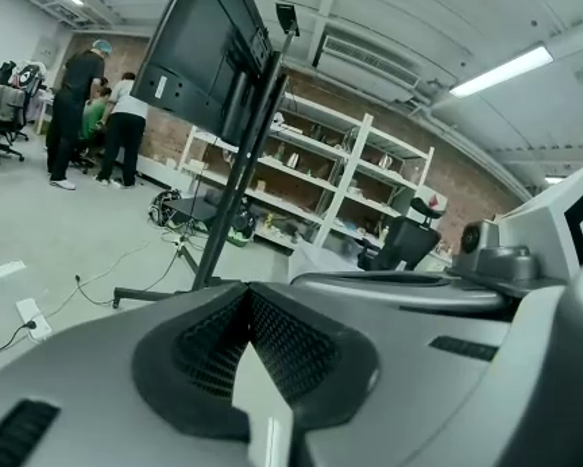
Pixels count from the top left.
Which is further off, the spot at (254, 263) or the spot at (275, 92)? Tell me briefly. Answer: It's the spot at (254, 263).
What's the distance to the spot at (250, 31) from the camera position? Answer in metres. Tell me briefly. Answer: Around 0.63 meters.
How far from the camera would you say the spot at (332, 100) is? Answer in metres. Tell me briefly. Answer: That's 2.75 meters.
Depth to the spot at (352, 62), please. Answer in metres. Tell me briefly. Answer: 2.09 meters, roughly.
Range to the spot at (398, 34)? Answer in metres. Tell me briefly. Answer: Somewhere near 1.57 meters.
